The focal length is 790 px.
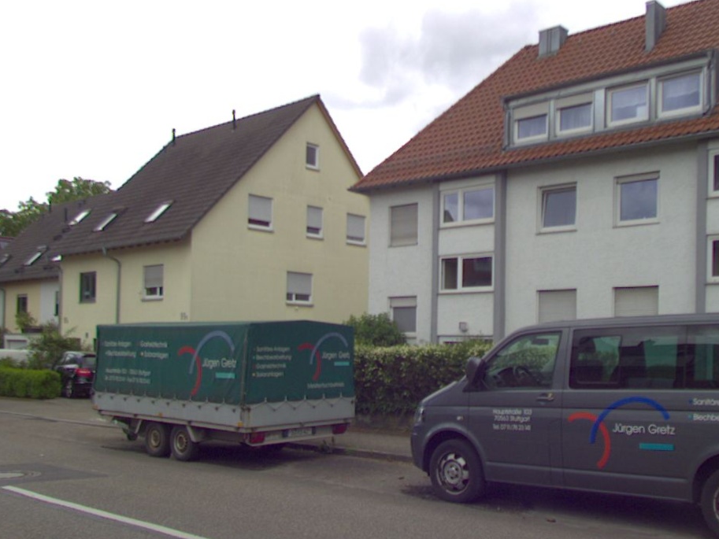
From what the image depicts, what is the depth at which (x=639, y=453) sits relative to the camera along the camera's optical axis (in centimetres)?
686

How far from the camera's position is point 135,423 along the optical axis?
12925mm

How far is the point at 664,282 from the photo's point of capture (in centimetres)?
1862

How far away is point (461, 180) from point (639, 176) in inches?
205

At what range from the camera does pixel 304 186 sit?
107 ft

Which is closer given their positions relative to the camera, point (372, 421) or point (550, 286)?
point (372, 421)

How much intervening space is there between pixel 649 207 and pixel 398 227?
7561mm

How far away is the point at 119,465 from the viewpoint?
1157 centimetres

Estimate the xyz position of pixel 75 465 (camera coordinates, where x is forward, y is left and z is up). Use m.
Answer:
(11.56, 4.18, -2.81)

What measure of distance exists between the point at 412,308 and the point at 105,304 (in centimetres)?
1436

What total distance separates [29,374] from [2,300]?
82.8ft

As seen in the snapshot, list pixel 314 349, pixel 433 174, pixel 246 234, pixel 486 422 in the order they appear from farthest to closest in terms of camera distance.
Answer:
1. pixel 246 234
2. pixel 433 174
3. pixel 314 349
4. pixel 486 422

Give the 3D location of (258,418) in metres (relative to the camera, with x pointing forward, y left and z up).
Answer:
(10.70, 1.37, -1.98)

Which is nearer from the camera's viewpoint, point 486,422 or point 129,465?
point 486,422

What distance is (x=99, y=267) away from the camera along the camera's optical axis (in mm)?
32612

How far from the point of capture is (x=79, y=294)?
33.8 meters

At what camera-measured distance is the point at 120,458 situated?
1251 centimetres

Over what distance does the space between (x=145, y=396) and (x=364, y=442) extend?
3702mm

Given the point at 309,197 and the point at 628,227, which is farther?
the point at 309,197

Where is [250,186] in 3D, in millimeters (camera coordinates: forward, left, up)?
(30349, 4104, 3016)

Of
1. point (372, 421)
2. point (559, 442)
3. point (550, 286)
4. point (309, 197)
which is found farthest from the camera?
point (309, 197)

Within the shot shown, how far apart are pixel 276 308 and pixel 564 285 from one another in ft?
44.5

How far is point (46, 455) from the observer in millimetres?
12773
